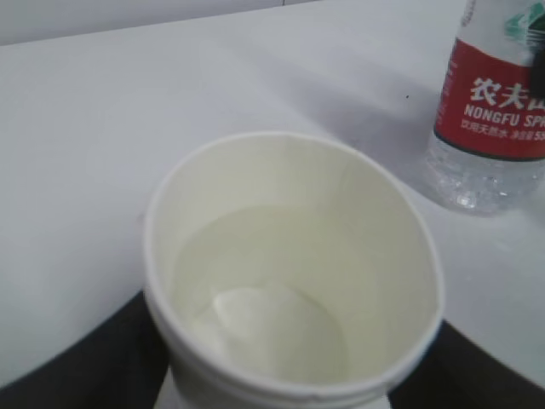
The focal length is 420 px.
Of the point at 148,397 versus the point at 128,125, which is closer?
the point at 148,397

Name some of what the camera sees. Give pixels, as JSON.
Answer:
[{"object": "cup", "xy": [294, 256]}, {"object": "bottle", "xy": [498, 102]}]

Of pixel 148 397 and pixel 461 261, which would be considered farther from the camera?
pixel 461 261

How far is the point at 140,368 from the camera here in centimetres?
9.3

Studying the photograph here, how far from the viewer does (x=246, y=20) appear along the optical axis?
403 mm

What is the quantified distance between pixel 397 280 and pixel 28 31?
1.222 ft

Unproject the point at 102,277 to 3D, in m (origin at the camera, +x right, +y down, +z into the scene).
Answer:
(-0.070, 0.035, 0.172)

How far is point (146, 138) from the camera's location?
242mm

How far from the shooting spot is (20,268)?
17.0 cm

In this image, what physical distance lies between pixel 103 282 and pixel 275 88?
0.198 m

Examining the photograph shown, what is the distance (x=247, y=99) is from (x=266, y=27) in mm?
141

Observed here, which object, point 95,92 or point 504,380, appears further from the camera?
point 95,92

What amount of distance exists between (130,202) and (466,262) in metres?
0.177

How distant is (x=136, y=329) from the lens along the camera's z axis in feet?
0.299

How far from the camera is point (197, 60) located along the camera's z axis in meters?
0.322

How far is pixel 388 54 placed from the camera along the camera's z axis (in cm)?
41.2

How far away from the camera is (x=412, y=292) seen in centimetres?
10.1

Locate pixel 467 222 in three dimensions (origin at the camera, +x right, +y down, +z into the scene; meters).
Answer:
(0.114, 0.018, 0.248)
